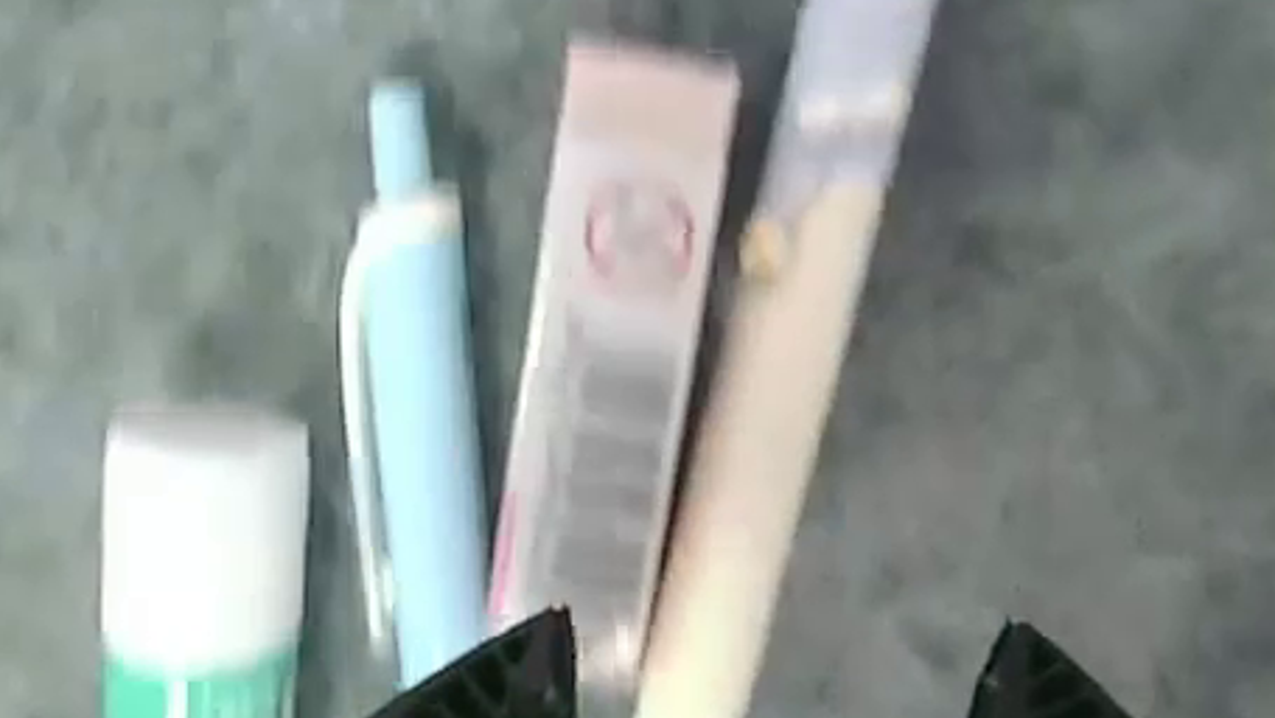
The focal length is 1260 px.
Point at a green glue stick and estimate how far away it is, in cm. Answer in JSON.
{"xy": [203, 483], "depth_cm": 13.7}
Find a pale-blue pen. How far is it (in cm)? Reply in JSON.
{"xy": [402, 309], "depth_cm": 14.0}
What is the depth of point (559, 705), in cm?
12.0
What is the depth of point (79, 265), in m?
0.147
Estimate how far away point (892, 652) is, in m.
0.149
